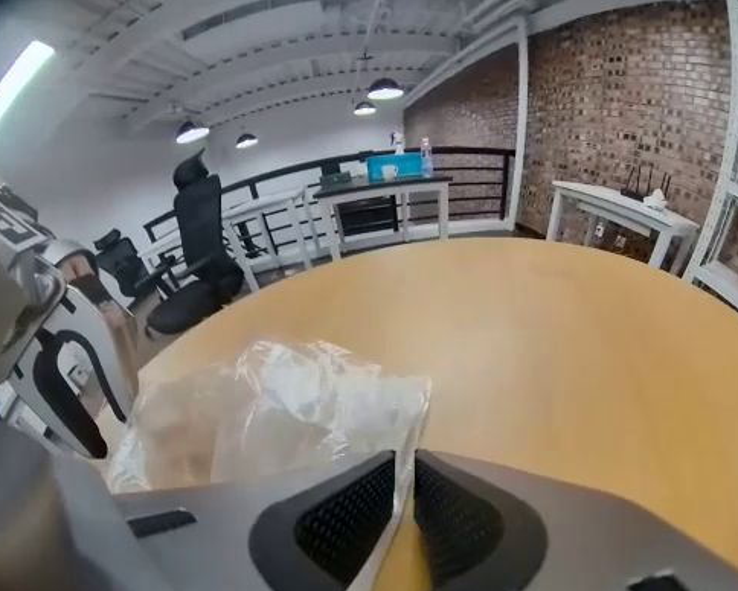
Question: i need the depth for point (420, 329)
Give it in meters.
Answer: I'd estimate 0.19 m.

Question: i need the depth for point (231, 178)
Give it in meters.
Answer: I'd estimate 5.18 m.

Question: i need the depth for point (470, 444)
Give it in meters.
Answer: I'd estimate 0.10 m.

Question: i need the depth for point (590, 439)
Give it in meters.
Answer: I'd estimate 0.08 m.

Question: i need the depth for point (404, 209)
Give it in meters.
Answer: I'd estimate 2.36 m.

